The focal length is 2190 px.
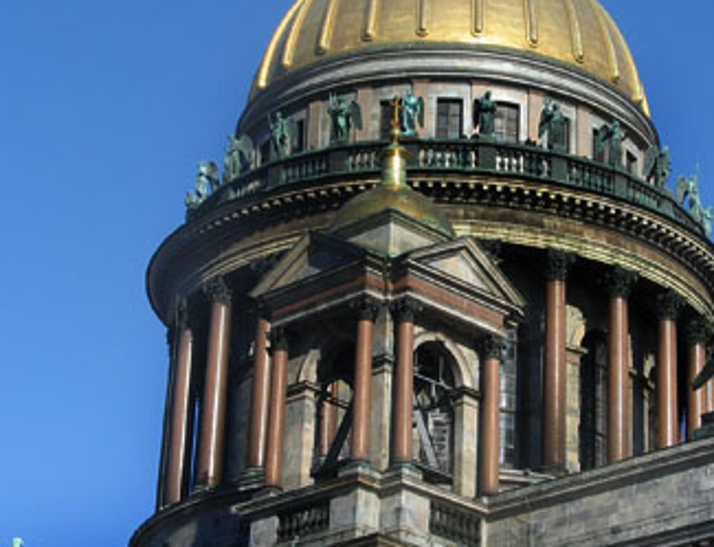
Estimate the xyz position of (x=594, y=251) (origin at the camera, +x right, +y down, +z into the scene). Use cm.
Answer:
(625, -58, 5758)

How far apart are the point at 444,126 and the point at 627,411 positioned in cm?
971

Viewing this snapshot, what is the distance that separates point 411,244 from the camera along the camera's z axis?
4680 centimetres

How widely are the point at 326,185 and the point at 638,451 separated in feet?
35.6

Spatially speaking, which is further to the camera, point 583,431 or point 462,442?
point 583,431

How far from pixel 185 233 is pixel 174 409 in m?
4.86

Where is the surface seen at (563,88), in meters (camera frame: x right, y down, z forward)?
(5.79, -5.18, 61.31)

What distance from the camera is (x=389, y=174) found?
50093mm

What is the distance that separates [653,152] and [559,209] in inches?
287

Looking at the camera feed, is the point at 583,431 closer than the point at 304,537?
No

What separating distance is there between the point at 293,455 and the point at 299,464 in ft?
1.02

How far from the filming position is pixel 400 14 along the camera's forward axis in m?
62.0

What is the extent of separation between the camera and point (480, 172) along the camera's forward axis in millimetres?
56987

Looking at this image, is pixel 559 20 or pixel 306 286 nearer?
pixel 306 286

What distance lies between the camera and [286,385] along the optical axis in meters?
47.1

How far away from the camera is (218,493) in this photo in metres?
55.8

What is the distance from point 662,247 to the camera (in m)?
58.9

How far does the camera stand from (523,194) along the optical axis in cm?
5689

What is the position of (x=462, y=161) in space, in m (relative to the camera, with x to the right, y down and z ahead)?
(2.80, -2.97, 58.03)

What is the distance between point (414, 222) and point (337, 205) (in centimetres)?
999

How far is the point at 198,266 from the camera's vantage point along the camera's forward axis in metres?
59.9
